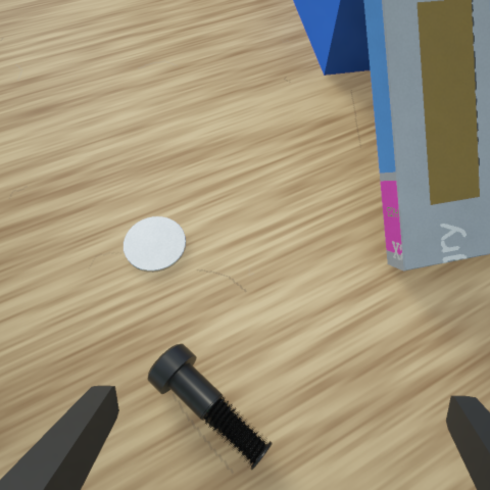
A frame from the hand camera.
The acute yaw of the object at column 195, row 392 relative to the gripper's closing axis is 39°.
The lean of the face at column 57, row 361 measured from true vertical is 90°.
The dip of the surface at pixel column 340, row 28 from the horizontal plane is 90°.
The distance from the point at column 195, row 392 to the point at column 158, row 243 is 6.1 cm.
